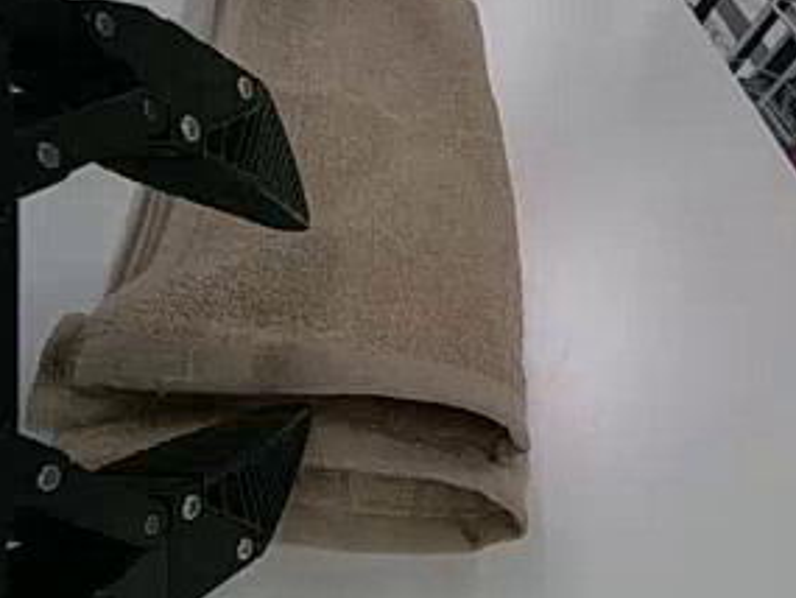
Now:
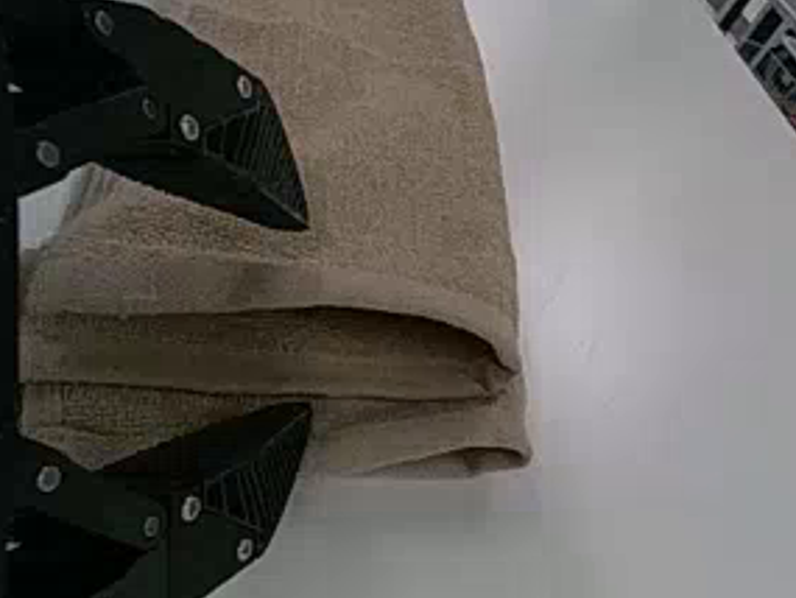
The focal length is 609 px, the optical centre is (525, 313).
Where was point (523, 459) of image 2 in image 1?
[522, 532]
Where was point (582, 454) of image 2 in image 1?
[578, 526]
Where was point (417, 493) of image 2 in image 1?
[420, 566]
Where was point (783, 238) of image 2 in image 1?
[786, 299]
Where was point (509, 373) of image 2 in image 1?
[519, 451]
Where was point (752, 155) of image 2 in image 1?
[760, 211]
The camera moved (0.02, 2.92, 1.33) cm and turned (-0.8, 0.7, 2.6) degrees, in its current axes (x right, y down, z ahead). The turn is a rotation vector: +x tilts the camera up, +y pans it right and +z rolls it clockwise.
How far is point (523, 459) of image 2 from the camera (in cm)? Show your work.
In image 1: (522, 532)
Lens distortion: small
With the camera's turn undone = (522, 532) rotated by (0.8, -0.7, -2.6) degrees = (524, 523)
Shift in y = 523 - 459 = 64 px
Pixels from centre = 523 - 313 = 210 px
Depth = (focal length * move down - pixels from centre * move ahead) / shift = (609 * 2.92 - 210 * 1.33) / 64 = (1778.28 - 279.3) / 64 = 1498.98 / 64 = 23.4 cm
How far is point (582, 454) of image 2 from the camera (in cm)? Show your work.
In image 1: (578, 526)
Lens distortion: small
With the camera's turn undone = (578, 526) rotated by (0.8, -0.7, -2.6) degrees = (580, 514)
Shift in y = 514 - 454 = 60 px
Pixels from centre = 514 - 313 = 201 px
Depth = (focal length * move down - pixels from centre * move ahead) / shift = (609 * 2.92 - 201 * 1.33) / 60 = (1778.28 - 267.33) / 60 = 1510.95 / 60 = 25.2 cm
